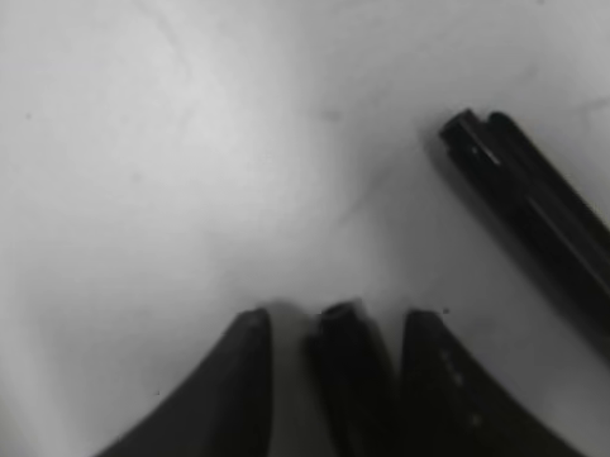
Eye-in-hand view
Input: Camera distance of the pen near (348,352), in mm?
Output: 121
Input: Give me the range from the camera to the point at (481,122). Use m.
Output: 0.112
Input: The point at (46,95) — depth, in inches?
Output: 4.8
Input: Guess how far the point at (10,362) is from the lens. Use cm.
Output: 13.2
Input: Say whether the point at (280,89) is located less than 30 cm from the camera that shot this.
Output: Yes
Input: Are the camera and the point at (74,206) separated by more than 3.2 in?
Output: Yes
